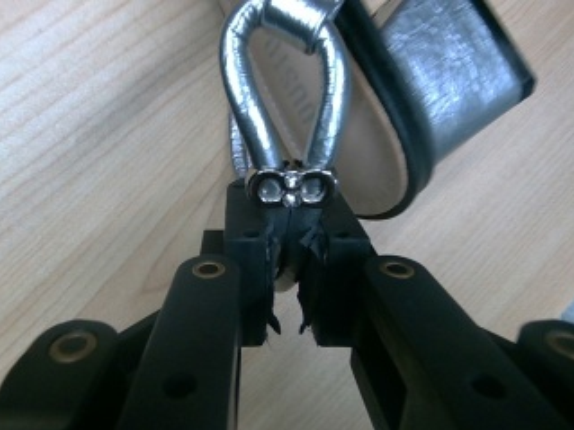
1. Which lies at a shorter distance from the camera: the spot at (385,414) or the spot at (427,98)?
the spot at (385,414)
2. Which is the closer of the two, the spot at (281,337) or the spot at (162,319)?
the spot at (162,319)
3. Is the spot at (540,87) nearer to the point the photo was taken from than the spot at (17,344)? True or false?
false
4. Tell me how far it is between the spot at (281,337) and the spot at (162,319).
approximately 9.2 centimeters
